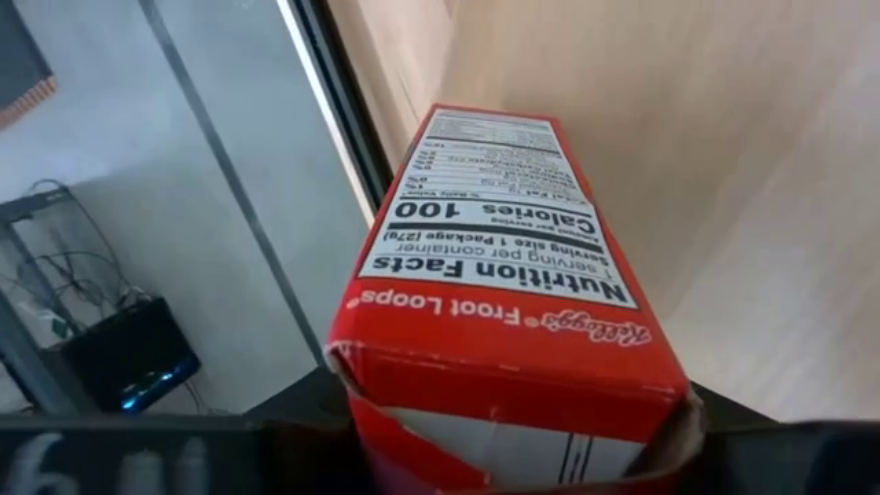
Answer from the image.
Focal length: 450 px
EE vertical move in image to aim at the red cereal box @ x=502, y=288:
up
